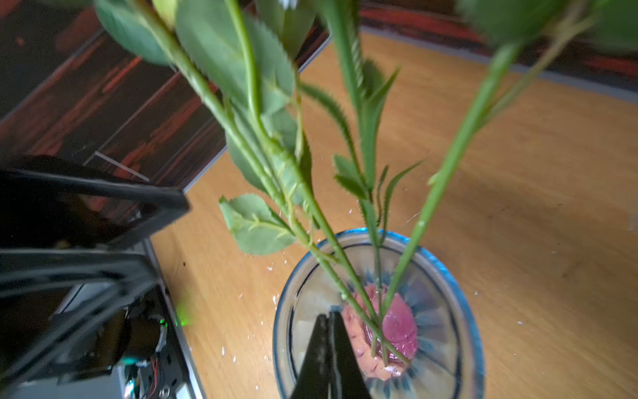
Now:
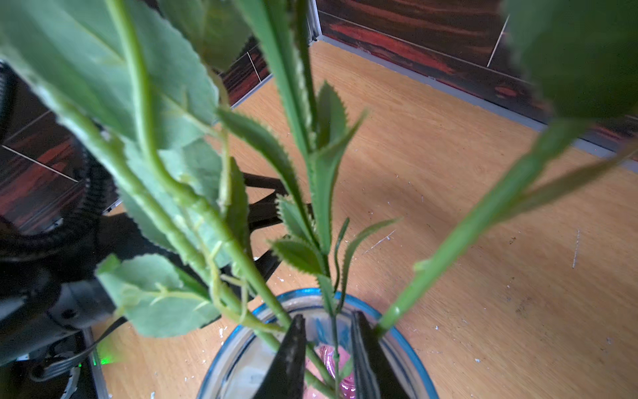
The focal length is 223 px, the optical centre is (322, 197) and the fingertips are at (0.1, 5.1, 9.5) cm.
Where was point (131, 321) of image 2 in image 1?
[236, 242]
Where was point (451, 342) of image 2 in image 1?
[491, 306]
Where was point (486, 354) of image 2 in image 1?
[529, 317]
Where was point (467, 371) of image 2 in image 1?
[511, 333]
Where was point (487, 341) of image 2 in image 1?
[531, 304]
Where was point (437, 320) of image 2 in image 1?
[476, 286]
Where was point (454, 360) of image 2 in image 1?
[495, 323]
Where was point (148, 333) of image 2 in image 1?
[246, 251]
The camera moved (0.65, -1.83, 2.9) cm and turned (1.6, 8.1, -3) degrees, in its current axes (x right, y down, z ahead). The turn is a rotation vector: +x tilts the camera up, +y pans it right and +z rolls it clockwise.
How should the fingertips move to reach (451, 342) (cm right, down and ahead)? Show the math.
Match in image 1: (491, 306)
Lens distortion: small, but non-square pixels can throw off triangulation
Depth ≈ 26.0 cm
Right of the camera ≈ 15.1 cm
Down from the camera ≈ 15.8 cm
From the fingertips = (right, down, depth) − fingertips = (15.1, 15.8, 26.0) − (0.1, 5.1, 9.5) = (15.0, 10.7, 16.5) cm
Between the fingers? no
